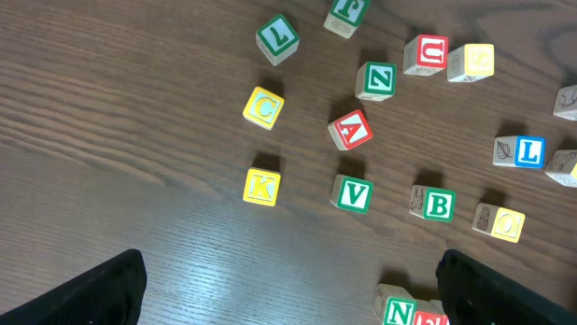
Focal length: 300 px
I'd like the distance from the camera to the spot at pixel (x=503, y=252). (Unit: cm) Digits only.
32.8
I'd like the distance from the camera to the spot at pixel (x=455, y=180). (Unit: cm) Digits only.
32.2
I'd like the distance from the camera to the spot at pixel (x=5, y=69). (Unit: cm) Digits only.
28.9
